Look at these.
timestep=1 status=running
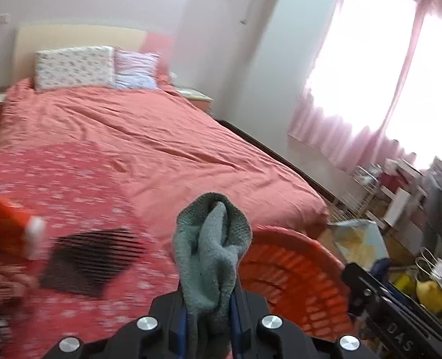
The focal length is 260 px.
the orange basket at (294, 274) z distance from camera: 43.9 centimetres
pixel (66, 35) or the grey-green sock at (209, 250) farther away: Pixel (66, 35)
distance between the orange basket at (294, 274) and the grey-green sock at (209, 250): 39.5 centimetres
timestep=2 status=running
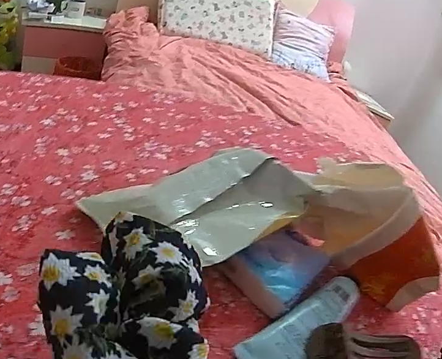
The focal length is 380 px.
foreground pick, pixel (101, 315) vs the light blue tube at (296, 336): Pixel (101, 315)
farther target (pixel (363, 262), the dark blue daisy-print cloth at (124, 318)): Pixel (363, 262)
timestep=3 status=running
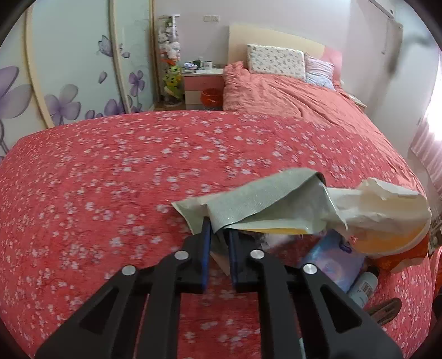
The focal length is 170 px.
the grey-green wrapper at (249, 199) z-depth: 11.4 centimetres
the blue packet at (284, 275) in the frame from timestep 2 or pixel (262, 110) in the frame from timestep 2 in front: The blue packet at (284, 275) in the frame from timestep 2
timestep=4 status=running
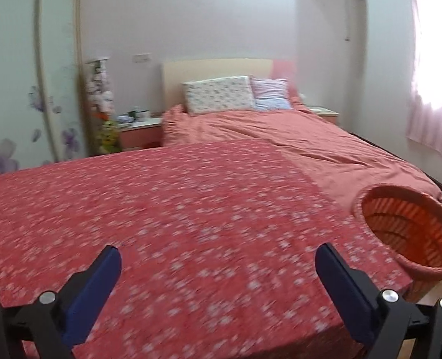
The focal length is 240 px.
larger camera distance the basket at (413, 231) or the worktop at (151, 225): The basket
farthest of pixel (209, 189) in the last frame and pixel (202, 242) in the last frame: Pixel (209, 189) in the last frame
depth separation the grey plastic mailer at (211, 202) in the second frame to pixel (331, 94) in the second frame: 173.2 centimetres
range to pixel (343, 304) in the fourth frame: 7.8 centimetres
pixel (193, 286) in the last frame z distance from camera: 24.1 centimetres
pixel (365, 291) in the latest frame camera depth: 6.9 centimetres
